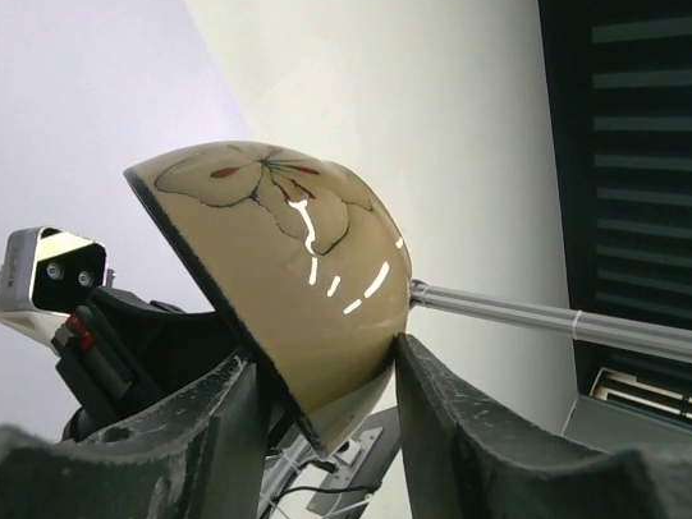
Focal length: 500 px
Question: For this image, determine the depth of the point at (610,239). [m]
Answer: Approx. 2.1 meters.

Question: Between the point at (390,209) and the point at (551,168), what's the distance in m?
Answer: Approx. 1.1 meters.

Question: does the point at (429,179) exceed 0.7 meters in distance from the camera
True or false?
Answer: True.

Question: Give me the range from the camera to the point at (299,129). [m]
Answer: Approx. 0.9 meters.

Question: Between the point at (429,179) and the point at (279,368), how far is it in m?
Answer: Approx. 1.2 meters.

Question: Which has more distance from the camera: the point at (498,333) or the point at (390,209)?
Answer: The point at (498,333).

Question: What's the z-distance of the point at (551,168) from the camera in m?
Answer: Approx. 2.0 meters.

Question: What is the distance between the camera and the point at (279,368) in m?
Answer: Approx. 0.1 meters.

